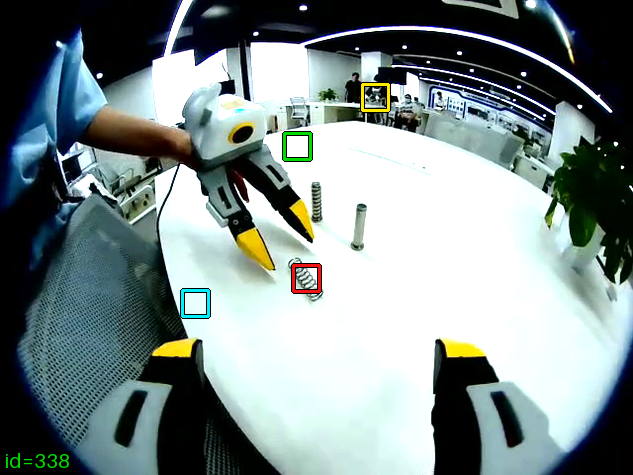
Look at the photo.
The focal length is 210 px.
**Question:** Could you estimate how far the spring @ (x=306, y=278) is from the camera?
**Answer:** 211 millimetres

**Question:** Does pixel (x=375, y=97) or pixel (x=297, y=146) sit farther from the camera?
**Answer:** pixel (x=375, y=97)

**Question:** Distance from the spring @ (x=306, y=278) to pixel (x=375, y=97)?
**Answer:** 4385 millimetres

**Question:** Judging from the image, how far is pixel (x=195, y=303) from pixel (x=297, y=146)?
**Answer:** 596 millimetres

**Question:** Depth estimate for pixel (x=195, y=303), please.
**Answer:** 193 millimetres

